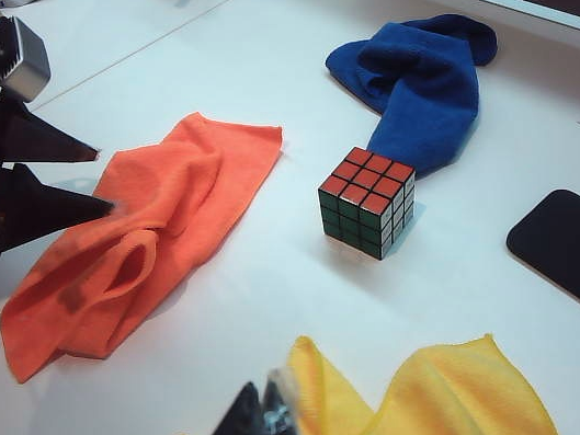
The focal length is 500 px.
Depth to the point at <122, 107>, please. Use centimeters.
Somewhere near 59.8 cm.
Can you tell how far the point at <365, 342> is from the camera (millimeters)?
Somewhere near 369 mm.
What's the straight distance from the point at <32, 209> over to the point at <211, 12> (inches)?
Around 18.4 in, point to point.
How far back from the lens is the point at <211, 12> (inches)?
It's 28.2 in away.
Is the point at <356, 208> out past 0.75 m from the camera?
No
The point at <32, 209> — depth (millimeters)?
About 354 mm.
